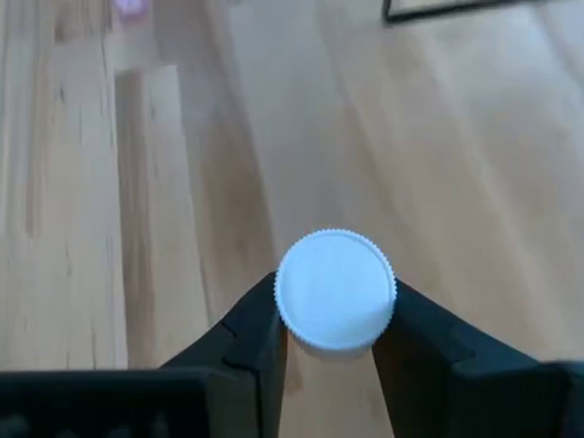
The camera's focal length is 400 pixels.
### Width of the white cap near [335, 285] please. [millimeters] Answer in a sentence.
The estimated width of the white cap near [335, 285] is 25 millimeters.

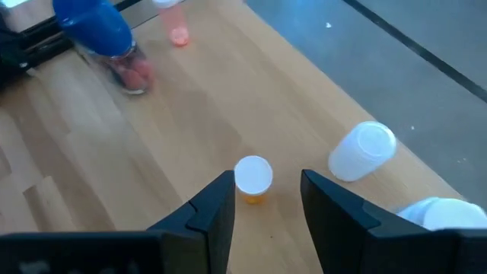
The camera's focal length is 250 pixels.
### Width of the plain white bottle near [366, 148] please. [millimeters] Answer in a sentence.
The estimated width of the plain white bottle near [366, 148] is 32 millimeters.

